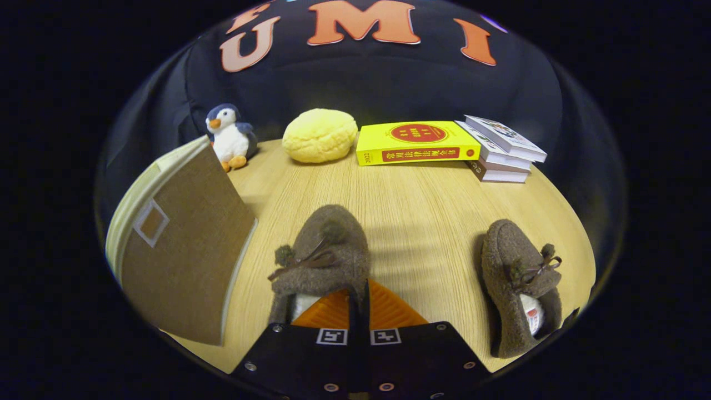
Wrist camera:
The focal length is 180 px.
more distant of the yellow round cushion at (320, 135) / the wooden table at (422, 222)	yellow round cushion
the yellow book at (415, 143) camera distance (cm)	34.9
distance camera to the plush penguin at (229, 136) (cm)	35.8
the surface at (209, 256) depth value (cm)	14.9
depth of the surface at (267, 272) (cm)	19.8
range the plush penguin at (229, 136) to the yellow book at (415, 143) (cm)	47.1
